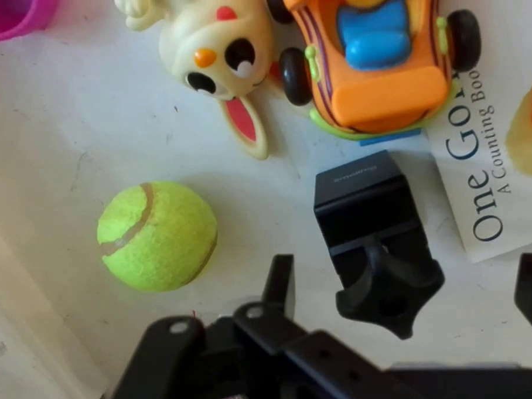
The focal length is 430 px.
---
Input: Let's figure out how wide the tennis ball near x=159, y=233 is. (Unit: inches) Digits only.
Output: 2.3
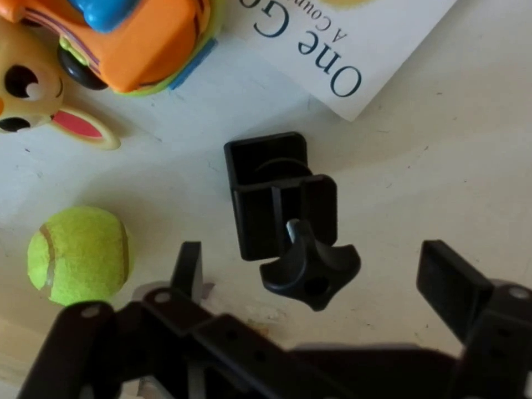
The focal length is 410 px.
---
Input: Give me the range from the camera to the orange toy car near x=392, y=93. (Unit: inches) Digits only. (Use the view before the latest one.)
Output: 6.9
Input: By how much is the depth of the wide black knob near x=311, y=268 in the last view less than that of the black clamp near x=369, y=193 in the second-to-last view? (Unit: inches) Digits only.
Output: 1.4
